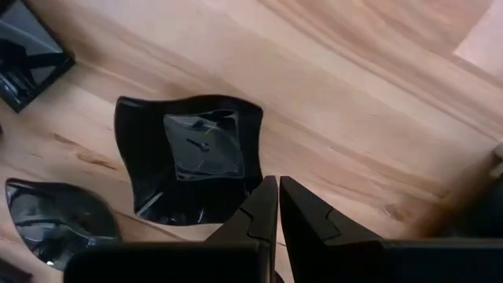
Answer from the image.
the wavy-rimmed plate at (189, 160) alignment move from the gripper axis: 58 millimetres to the left, 21 millimetres down.
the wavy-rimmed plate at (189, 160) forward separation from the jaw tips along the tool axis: 70 millimetres.
